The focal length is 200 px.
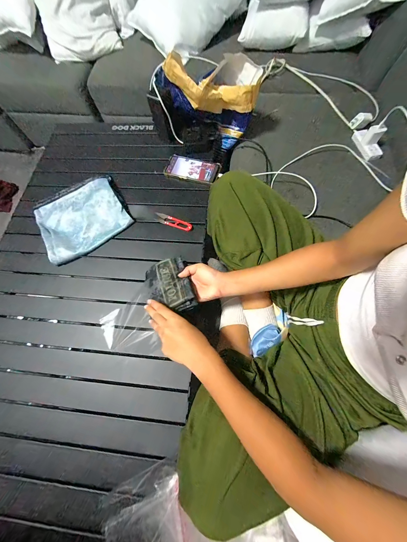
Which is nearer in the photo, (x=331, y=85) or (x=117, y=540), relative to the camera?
(x=117, y=540)

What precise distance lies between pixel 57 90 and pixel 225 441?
5.256 feet

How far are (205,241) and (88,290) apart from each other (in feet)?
1.068

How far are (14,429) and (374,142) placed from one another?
46.57 inches

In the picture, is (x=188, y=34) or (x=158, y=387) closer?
(x=158, y=387)

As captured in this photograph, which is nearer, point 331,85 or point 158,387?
point 158,387

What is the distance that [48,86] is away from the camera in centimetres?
104.5

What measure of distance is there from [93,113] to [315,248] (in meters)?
1.270

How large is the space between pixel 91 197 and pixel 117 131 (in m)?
0.326

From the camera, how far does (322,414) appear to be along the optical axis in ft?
1.135

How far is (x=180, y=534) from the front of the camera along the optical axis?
1.074 ft

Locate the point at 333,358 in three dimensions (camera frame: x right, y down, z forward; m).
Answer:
(0.236, 0.158, 0.367)

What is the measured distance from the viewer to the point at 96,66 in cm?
95.2

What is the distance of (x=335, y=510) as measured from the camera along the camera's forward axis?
0.219m

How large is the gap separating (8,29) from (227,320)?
1512 millimetres

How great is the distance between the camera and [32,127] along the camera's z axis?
1185 millimetres

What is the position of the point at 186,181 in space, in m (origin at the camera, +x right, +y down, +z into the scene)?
(-0.051, -0.274, 0.621)

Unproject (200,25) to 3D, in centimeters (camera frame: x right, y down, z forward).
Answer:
(-1.1, -104.0, 85.8)

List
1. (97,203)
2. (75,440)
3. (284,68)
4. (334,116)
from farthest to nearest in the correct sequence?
(284,68), (334,116), (97,203), (75,440)

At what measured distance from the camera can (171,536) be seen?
12.54 inches

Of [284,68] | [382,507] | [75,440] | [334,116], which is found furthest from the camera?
[284,68]

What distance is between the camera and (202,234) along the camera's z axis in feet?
1.821

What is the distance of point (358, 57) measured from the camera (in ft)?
2.755
